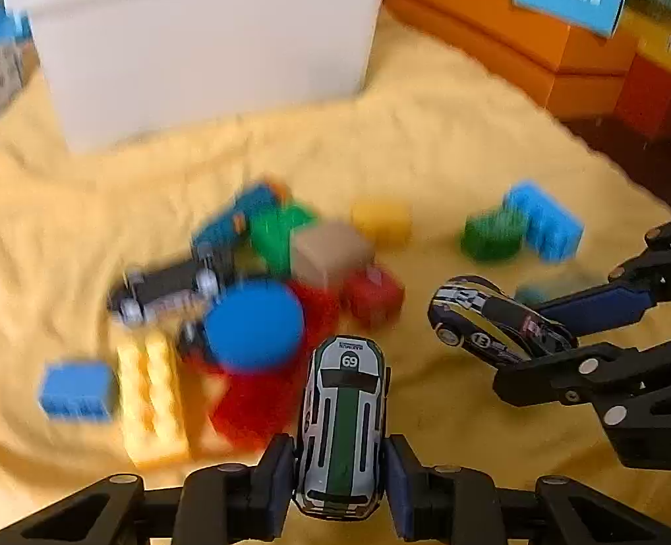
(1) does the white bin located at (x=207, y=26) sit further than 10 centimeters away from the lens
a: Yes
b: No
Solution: a: Yes
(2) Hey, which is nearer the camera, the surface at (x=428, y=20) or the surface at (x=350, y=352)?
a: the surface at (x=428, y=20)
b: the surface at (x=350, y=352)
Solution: b: the surface at (x=350, y=352)
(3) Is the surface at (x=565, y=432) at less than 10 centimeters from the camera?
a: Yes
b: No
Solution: b: No
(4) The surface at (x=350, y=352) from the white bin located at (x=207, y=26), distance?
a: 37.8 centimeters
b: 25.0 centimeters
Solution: b: 25.0 centimeters
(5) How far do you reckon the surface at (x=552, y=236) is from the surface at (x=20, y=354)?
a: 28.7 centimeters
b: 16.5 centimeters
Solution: a: 28.7 centimeters
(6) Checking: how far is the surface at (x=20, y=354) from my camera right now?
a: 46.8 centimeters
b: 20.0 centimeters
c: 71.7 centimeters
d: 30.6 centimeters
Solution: b: 20.0 centimeters
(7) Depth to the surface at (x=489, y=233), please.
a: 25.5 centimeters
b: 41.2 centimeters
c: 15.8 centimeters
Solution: a: 25.5 centimeters
